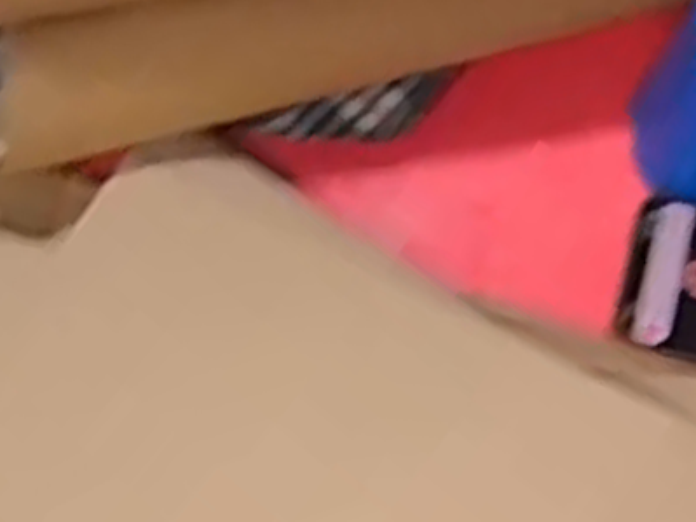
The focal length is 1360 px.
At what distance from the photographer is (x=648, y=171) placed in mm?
674

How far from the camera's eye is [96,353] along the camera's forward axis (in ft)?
1.98

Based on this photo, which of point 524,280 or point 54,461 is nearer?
point 54,461

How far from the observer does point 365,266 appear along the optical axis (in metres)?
0.60

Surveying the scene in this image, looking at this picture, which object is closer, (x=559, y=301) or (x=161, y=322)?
(x=161, y=322)

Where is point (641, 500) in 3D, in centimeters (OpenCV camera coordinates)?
(12.1, 9.9, 56.2)

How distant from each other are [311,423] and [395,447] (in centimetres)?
3.8

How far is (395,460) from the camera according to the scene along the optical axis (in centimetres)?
57.9

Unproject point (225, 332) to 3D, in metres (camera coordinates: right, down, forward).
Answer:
(-0.053, 0.031, 0.600)

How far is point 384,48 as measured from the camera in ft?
1.99

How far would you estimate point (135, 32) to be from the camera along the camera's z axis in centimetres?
58.7

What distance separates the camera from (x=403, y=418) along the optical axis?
0.58m

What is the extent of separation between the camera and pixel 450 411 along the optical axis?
57.9 centimetres

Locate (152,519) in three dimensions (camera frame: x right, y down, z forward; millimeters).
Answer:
(-83, 109, 582)

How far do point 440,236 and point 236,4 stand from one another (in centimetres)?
16.6

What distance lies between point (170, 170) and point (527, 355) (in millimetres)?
181

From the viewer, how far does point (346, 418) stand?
0.59 meters

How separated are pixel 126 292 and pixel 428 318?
135 millimetres

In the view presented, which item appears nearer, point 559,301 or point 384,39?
point 384,39

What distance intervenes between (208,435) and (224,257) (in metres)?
0.08

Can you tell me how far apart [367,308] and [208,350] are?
0.07 meters
